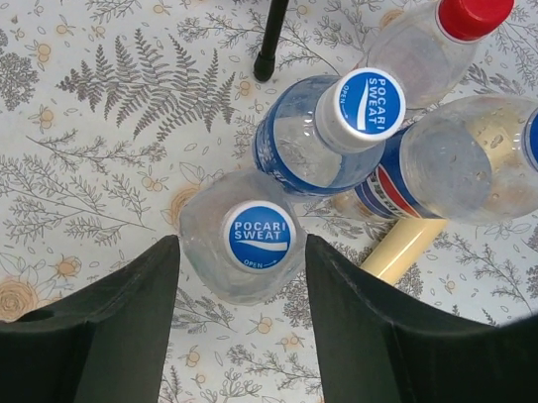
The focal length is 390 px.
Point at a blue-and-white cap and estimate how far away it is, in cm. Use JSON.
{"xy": [260, 230], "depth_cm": 15.3}
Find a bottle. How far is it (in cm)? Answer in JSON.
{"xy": [480, 160], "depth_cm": 16.6}
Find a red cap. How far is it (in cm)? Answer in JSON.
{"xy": [478, 4], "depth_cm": 19.3}
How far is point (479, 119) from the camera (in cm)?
16.8
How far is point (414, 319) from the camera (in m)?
0.07
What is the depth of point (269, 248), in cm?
15.3
